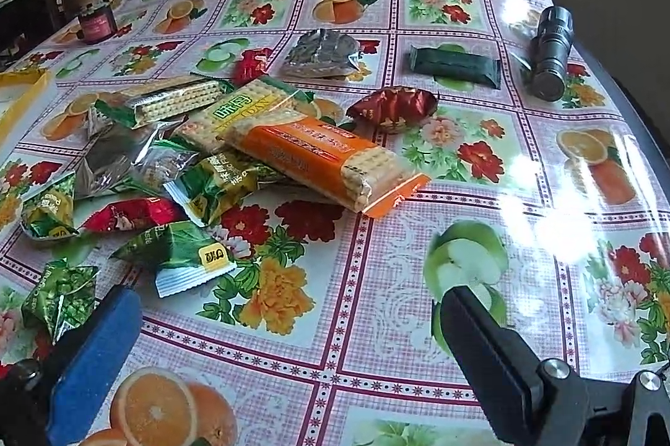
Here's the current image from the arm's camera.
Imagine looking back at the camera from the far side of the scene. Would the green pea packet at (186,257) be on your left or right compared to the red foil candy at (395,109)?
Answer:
right
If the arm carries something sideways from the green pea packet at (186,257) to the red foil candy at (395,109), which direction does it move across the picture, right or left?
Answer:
right
